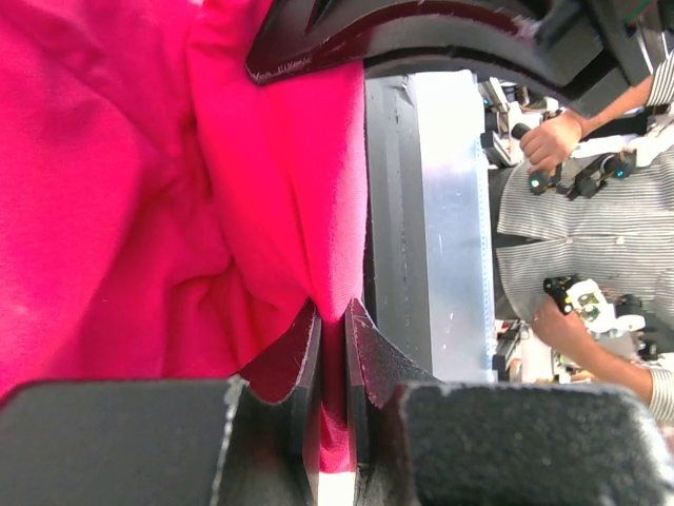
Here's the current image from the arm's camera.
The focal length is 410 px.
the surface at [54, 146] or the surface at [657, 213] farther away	surface at [657, 213]
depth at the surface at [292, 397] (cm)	6.6
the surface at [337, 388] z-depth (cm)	11.6
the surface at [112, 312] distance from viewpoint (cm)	14.6
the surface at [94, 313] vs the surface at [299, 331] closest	surface at [299, 331]
